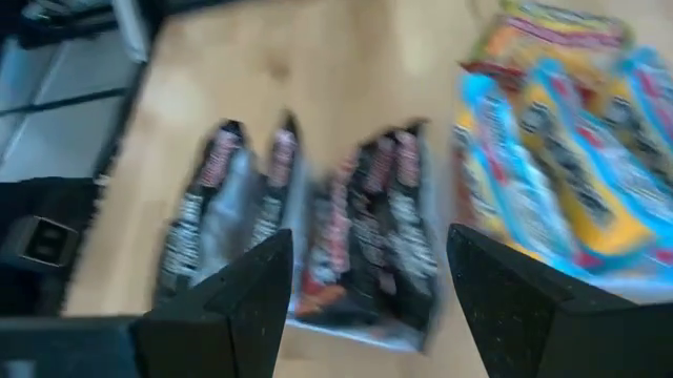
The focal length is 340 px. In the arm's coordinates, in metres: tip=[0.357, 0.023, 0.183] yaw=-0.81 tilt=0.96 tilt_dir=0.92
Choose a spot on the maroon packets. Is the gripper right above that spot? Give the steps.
Maroon packets: pixel (358, 219)
Going straight down, the gripper lands at: (391, 308)
Error right in the image ≈ -0.015 m
Error up in the image ≈ 0.053 m
Image right, in the arm's axes = (cos(yaw), sin(yaw)) = (cos(-0.81), sin(-0.81)) = (0.689, -0.724)
Image up, in the arm's axes = (-sin(yaw), cos(yaw)) = (0.724, 0.689)
Move = error right * image right + error up * image up = -0.015 * (0.689, -0.724) + 0.053 * (0.724, 0.689) = (0.028, 0.047) m
Target = tip + move = (0.357, 0.023) + (0.028, 0.047) = (0.385, 0.070) m
Length of the move = sqrt(0.028^2 + 0.047^2) = 0.055 m
Lined up (within 0.02 m)? 0.055 >= 0.02, so no
